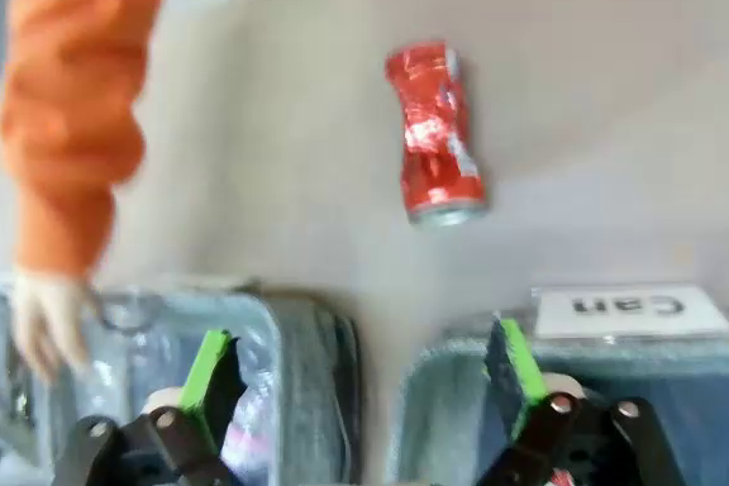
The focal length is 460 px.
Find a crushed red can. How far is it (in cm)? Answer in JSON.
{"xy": [441, 179], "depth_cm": 28.0}
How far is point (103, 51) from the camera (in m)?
0.271
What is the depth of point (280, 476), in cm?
22.8
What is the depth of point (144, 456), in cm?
8.6
